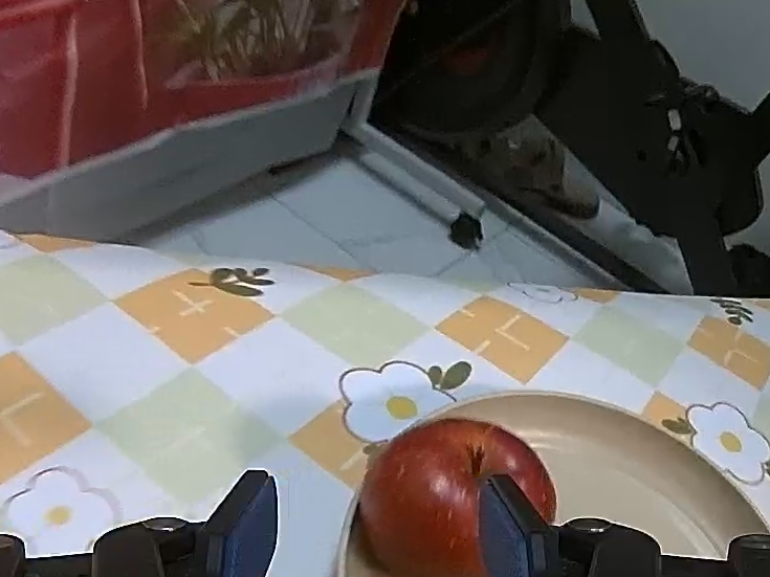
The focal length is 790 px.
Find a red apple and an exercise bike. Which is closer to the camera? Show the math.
Red apple: pixel (421, 488), depth ~ 24.6 cm
Exercise bike: pixel (485, 49), depth ~ 123.4 cm
Comparison: 24.6 < 123.4
Answer: red apple
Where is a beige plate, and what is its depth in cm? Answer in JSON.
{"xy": [613, 465], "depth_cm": 33.4}
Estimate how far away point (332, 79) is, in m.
1.165
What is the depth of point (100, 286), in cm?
36.0
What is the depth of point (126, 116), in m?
0.895
